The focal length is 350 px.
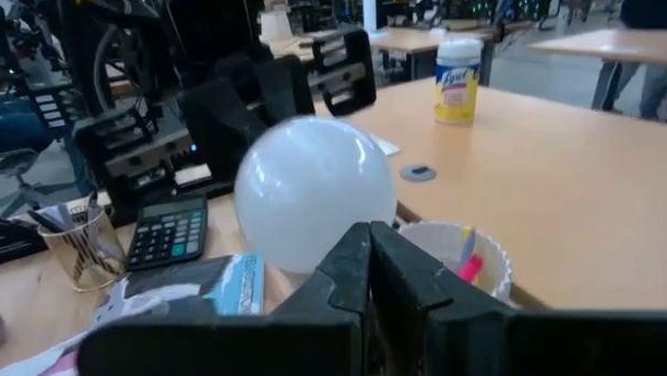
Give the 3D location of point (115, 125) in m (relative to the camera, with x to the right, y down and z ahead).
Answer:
(-0.119, -0.034, 0.190)

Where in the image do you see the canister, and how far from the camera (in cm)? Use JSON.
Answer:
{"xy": [456, 81], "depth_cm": 89.1}

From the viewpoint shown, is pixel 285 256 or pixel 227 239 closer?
pixel 285 256

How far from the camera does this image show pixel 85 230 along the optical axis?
1.577ft

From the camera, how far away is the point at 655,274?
438 mm

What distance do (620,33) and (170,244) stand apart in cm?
271.9

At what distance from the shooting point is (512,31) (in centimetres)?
288.3

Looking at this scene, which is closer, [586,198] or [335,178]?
[335,178]

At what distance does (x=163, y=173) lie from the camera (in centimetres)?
21.7

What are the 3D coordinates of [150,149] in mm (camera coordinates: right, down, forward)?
(-102, -22, 196)

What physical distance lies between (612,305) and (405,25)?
3.43 meters

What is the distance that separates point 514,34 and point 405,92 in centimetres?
228.9

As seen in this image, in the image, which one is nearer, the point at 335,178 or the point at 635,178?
the point at 335,178

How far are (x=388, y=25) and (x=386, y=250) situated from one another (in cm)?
373.3

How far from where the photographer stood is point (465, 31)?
107.60 inches

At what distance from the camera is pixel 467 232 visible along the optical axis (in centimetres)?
34.6

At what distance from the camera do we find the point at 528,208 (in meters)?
0.59

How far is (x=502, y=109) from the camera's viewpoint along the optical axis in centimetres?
101.4
